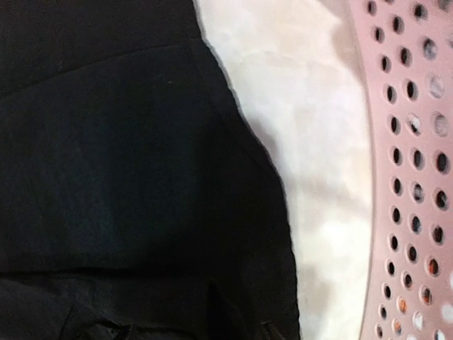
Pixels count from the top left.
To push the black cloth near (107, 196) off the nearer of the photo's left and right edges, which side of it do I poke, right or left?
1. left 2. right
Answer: 2
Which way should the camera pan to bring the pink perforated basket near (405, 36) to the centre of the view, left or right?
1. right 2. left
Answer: 1
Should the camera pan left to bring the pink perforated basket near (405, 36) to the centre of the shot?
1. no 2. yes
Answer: 1
